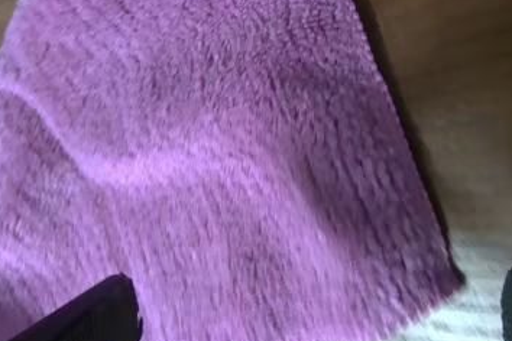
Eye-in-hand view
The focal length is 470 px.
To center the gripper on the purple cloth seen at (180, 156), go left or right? Left
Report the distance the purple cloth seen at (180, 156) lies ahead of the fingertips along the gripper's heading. Approximately 0.061 m
